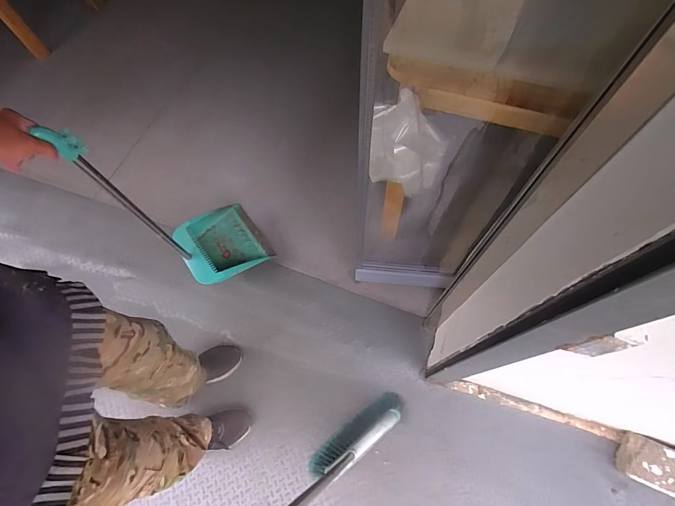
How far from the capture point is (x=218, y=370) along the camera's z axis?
3.800ft

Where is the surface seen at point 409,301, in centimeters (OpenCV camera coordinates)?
(25.6, 17.1, 122.1)

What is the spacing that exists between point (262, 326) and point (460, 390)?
0.707m

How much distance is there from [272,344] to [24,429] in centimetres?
80.3

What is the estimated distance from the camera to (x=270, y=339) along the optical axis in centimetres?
122.0

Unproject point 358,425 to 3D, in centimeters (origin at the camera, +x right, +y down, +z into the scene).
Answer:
(6.8, 56.4, 112.2)

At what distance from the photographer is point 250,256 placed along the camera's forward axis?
50.10 inches

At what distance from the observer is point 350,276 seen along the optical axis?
1.283m

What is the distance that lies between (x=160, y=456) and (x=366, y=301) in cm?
74.7

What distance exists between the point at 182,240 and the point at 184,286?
8.23 inches

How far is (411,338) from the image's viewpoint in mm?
1163

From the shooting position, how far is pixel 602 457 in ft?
3.493

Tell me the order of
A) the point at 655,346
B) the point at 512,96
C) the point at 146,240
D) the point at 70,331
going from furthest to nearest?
the point at 146,240
the point at 655,346
the point at 512,96
the point at 70,331

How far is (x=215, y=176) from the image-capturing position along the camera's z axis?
1863mm

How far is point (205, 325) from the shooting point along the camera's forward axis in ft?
4.105

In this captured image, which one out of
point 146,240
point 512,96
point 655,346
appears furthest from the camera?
point 146,240

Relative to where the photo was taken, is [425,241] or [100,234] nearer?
[425,241]

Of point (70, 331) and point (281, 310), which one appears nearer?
point (70, 331)

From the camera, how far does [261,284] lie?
1.265 metres

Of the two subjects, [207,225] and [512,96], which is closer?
[512,96]

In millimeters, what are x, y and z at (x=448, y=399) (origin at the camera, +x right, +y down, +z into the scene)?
(363, 479, 1126)

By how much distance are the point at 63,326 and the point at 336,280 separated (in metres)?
0.863

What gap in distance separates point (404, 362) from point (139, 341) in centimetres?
80.4
